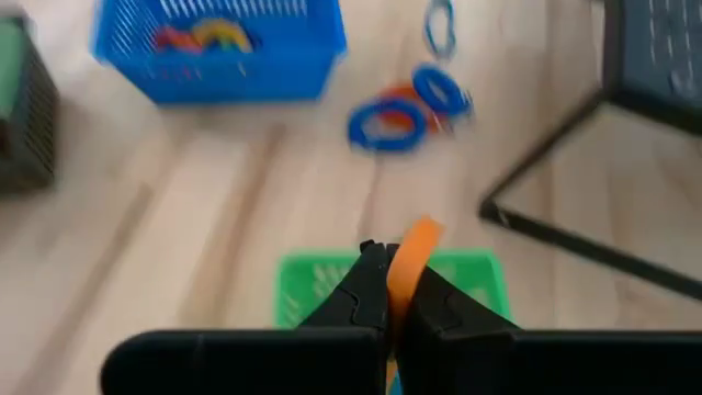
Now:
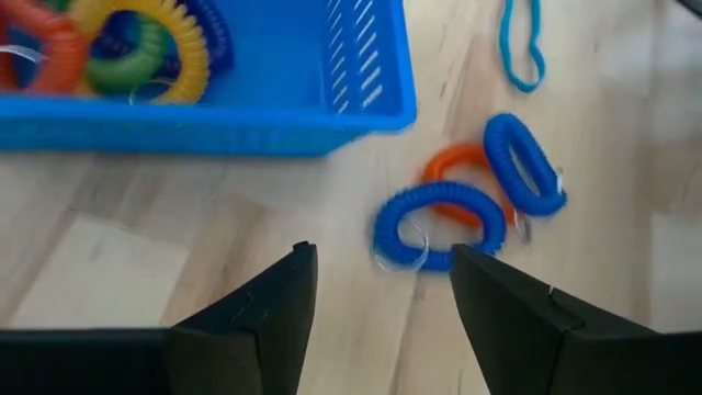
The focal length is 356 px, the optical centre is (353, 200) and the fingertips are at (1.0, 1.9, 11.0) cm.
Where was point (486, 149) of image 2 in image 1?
[414, 83]
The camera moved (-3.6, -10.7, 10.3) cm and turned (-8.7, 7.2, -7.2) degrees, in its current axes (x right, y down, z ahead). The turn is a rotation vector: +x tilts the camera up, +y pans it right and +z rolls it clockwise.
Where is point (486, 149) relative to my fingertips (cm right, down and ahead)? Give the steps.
Match in image 1: (414, 83)
Lens distortion: small
Without the rotation = (414, 83) rotated by (8.7, -7.2, 7.2) degrees = (389, 28)
Shift in y = 28 - 149 = -121 px
Pixels from centre = 28 - 200 = -172 px
Depth = (focal length * move down - pixels from centre * move ahead) / shift = (356 * (-10.7) - (-172) * 10.3) / (-121) = (-3809.2 - (-1771.6)) / (-121) = -2037.6 / (-121) = 16.8 cm
Right of the camera = (x - centre x) * depth / focal length = (486 - 353) * 16.8 / 356 = 6.3 cm
Down from the camera = (y - centre y) * depth / focal length = (149 - 200) * 16.8 / 356 = -2.4 cm
From the fingertips = (right, down, depth) - fingertips = (6.3, -2.4, 16.8) - (1.0, 1.9, 11.0) = (5.3, -4.3, 5.8) cm
Between the fingers? no
